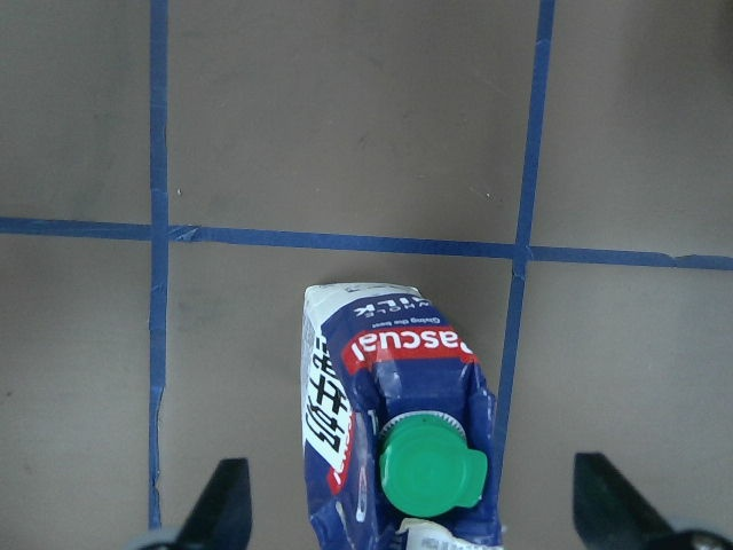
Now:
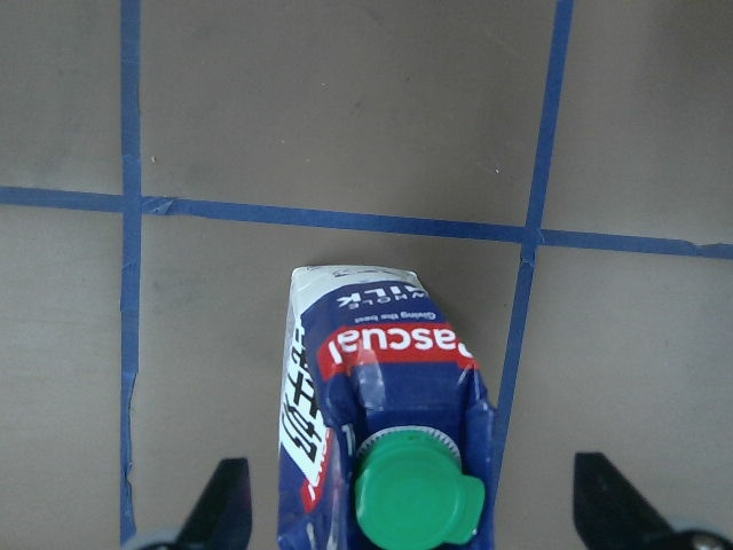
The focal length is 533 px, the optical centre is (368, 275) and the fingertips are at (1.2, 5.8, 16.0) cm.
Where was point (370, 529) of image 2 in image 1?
[393, 497]
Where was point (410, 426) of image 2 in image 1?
[423, 411]
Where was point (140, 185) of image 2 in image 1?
[167, 215]
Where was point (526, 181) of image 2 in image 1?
[514, 204]
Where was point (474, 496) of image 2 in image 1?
[479, 466]
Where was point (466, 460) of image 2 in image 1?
[471, 438]
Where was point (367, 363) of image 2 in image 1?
[384, 360]
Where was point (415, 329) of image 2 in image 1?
[423, 331]
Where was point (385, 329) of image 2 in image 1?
[398, 332]
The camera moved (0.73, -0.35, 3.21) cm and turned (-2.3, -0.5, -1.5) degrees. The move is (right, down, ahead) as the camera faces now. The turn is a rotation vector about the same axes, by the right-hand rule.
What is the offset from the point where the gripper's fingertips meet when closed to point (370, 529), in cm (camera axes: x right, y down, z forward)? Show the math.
In image 1: (393, 497)
Lens distortion: small
With the camera's turn undone = (393, 497) rotated by (2.3, 0.5, 1.5) degrees = (392, 473)
Shift in y = 473 - 529 = -56 px
Pixels from centre = 473 - 275 = 198 px
Depth = (focal length * move down - pixels from centre * move ahead) / shift = (533 * (-0.35) - 198 * 3.21) / (-56) = (-186.55 - 635.58) / (-56) = -822.13 / (-56) = 14.7 cm
Right of the camera = (x - centre x) * depth / focal length = (370 - 368) * 14.7 / 533 = 0.1 cm
Down from the camera = (y - centre y) * depth / focal length = (529 - 275) * 14.7 / 533 = 7.0 cm
Offset = (right, down, depth) - fingertips = (0.1, 7.0, 14.7) - (1.2, 5.8, 16.0) = (-1.1, 1.2, -1.3) cm
Between the fingers? maybe
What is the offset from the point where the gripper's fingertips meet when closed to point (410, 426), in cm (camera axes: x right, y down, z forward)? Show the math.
In image 1: (423, 411)
Lens distortion: small
With the camera's turn undone = (423, 411) rotated by (2.3, 0.5, 1.5) degrees = (424, 390)
Shift in y = 390 - 426 = -36 px
Pixels from centre = 390 - 275 = 115 px
Depth = (focal length * move down - pixels from centre * move ahead) / shift = (533 * (-0.35) - 115 * 3.21) / (-36) = (-186.55 - 369.15) / (-36) = -555.7 / (-36) = 15.4 cm
Right of the camera = (x - centre x) * depth / focal length = (410 - 368) * 15.4 / 533 = 1.2 cm
Down from the camera = (y - centre y) * depth / focal length = (426 - 275) * 15.4 / 533 = 4.4 cm
Offset = (right, down, depth) - fingertips = (1.2, 4.4, 15.4) - (1.2, 5.8, 16.0) = (0.0, -1.4, -0.6) cm
Between the fingers? maybe
